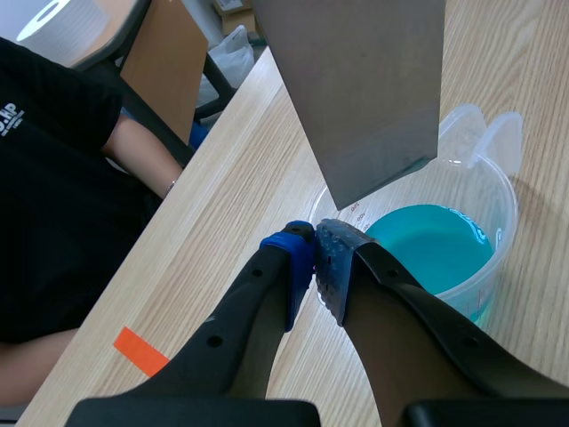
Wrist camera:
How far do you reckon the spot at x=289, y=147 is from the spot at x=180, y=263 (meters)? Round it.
approx. 0.16 meters
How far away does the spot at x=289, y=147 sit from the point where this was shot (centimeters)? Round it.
approx. 36 centimeters
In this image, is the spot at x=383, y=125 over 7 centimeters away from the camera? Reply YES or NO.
YES
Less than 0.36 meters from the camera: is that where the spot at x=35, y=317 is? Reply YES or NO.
NO
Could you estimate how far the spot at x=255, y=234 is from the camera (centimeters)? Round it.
approx. 32 centimeters
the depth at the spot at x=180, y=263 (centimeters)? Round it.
approx. 34 centimeters
